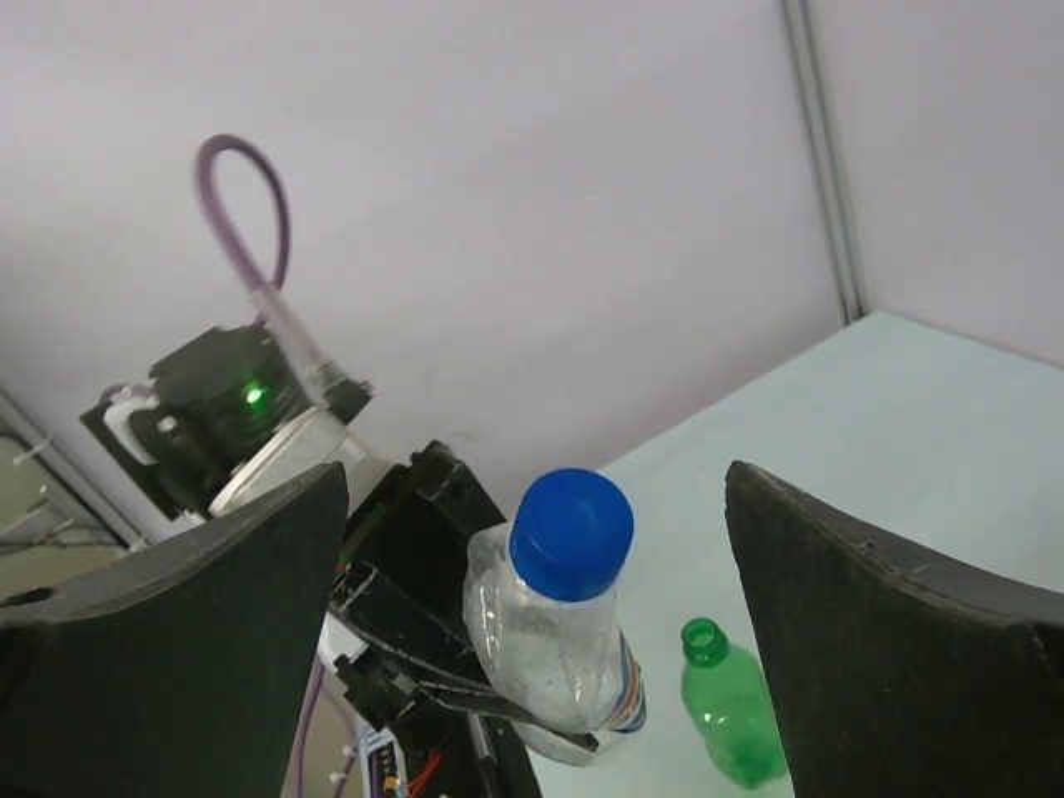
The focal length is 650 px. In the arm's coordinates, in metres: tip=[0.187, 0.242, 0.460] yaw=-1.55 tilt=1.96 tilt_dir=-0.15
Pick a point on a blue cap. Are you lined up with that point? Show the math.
Blue cap: at (574, 524)
Where the gripper would land if lowered vertically: (557, 523)
Error right in the picture ≈ 0.003 m
Error up in the picture ≈ 0.000 m
Picture right, in the arm's axes = (cos(yaw), sin(yaw)) = (cos(-1.55), sin(-1.55)) = (0.021, -1.000)
Picture up, in the arm's axes = (-sin(yaw), cos(yaw)) = (1.000, 0.021)
Move = error right × picture right + error up × picture up = 0.003 × (0.021, -1.000) + 0.000 × (1.000, 0.021) = (0.000, -0.003) m
Target = tip + move = (0.187, 0.242) + (0.000, -0.003) = (0.187, 0.239) m
Length of the move = √(0.000² + (-0.003)²) = 0.003 m
Lined up (within 0.02 m)? 0.003 < 0.02, so yes
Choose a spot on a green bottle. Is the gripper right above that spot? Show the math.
Green bottle: at (722, 689)
Where the gripper would land if lowered vertically: (557, 523)
Error right in the picture ≈ 0.007 m
Error up in the picture ≈ 0.178 m (measured parallel to the ground, though from here the point appears below the landing spot)
Picture right, in the arm's axes = (cos(yaw), sin(yaw)) = (cos(-1.55), sin(-1.55)) = (0.021, -1.000)
Picture up, in the arm's axes = (-sin(yaw), cos(yaw)) = (1.000, 0.021)
Move = error right × picture right + error up × picture up = 0.007 × (0.021, -1.000) + 0.178 × (1.000, 0.021) = (0.178, -0.003) m
Target = tip + move = (0.187, 0.242) + (0.178, -0.003) = (0.365, 0.239) m
Length of the move = √(0.178² + (-0.003)²) = 0.178 m
Lined up (within 0.02 m)? 0.178 ≥ 0.02, so no
